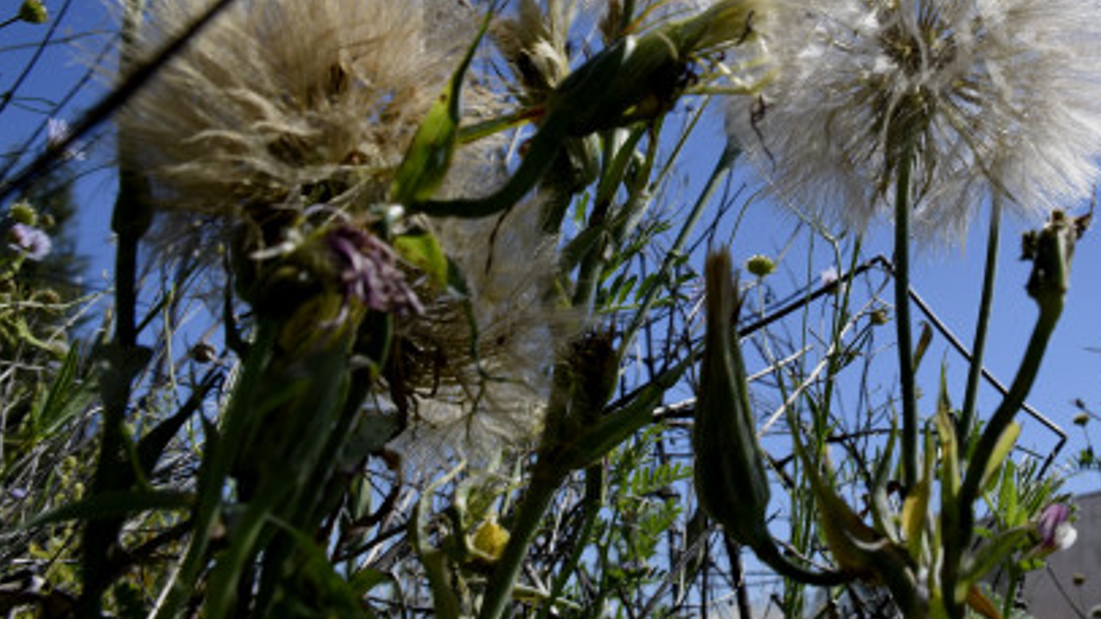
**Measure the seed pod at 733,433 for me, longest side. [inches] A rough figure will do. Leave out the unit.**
2

